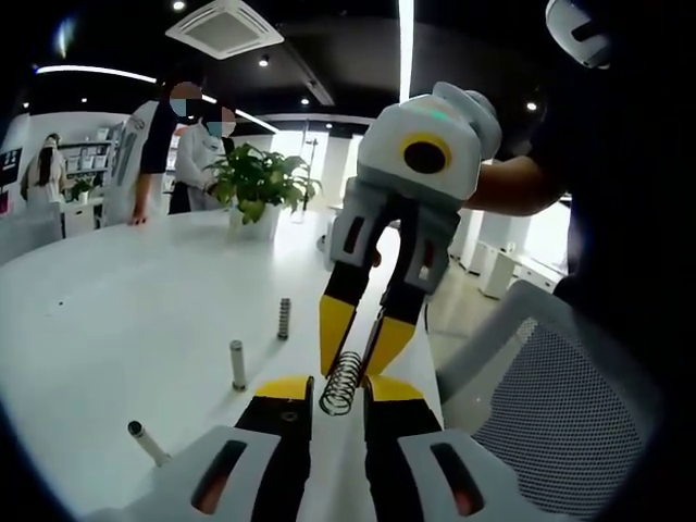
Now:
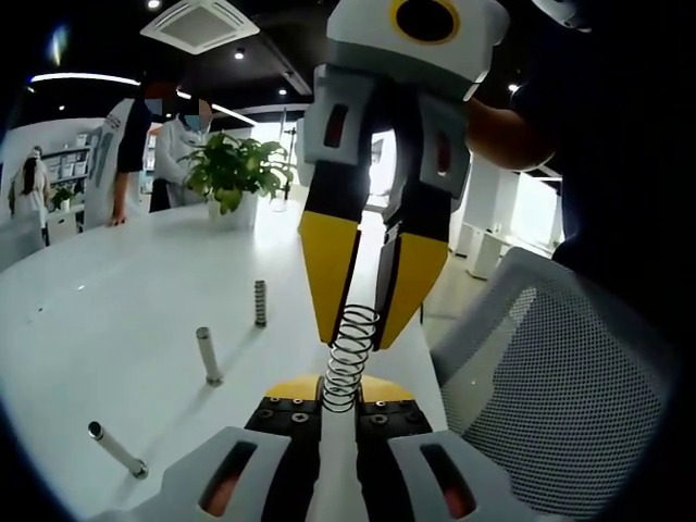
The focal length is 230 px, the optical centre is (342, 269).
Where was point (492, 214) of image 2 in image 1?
[506, 234]
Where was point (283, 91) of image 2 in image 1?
[305, 101]
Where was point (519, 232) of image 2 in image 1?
[532, 252]
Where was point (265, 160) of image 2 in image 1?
[289, 174]
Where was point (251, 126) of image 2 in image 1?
[273, 133]
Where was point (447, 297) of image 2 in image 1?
[458, 315]
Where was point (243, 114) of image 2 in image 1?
[265, 121]
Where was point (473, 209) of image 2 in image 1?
[488, 229]
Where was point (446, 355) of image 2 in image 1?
[449, 374]
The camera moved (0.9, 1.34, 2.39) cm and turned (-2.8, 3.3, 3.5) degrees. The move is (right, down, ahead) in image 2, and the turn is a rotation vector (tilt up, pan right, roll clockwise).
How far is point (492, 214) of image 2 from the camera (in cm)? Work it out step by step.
Same point in image 1: (506, 234)
Lens distortion: too large to triangulate
Depth by eye ≈ 384.3 cm
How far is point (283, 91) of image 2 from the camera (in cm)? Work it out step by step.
Same point in image 1: (305, 101)
Lens distortion: too large to triangulate
Depth by eye ≈ 343.6 cm
